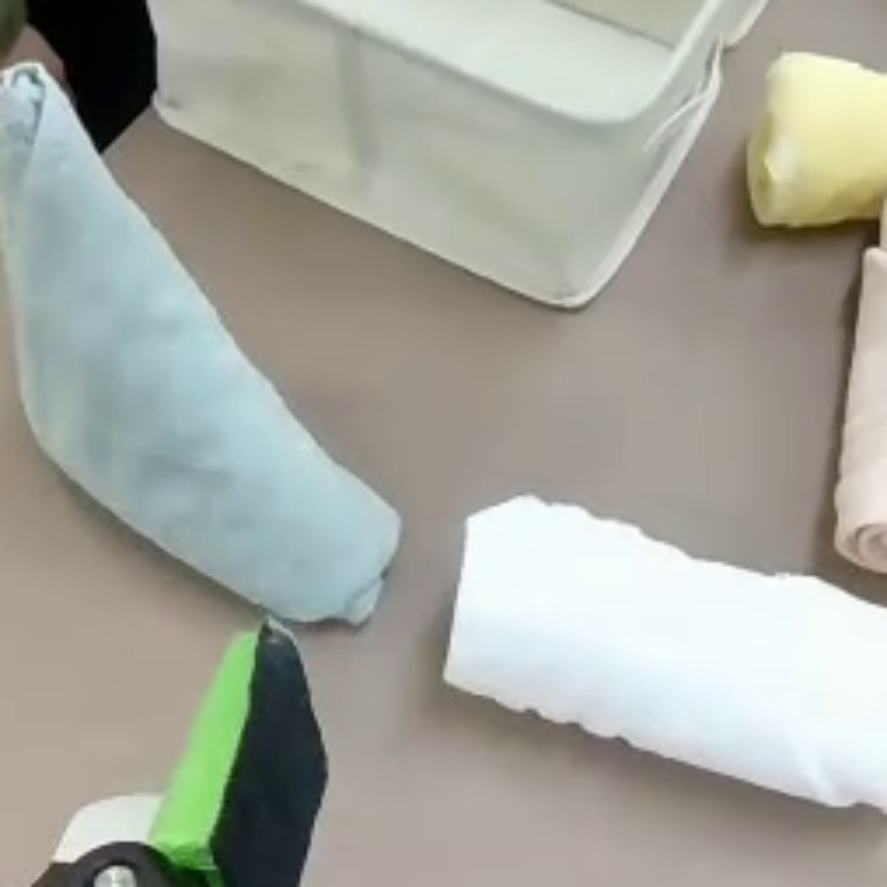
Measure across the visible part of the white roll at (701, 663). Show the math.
Actual size ≈ 8.1 cm
Edge pixels: (674, 756), (731, 565)
Size in the image = sqrt((731 - 674)^2 + (756 - 565)^2) = 199 px
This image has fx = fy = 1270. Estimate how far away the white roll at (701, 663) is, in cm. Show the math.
Depth = focal length * actual size / size in the image = 1270 * 8.1 / 199 = 51.7 cm
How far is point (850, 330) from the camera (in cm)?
67.0
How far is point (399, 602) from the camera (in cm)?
55.3
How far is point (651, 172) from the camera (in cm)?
66.8
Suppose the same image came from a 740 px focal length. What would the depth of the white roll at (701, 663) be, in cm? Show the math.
Depth = focal length * actual size / size in the image = 740 * 8.1 / 199 = 30.1 cm
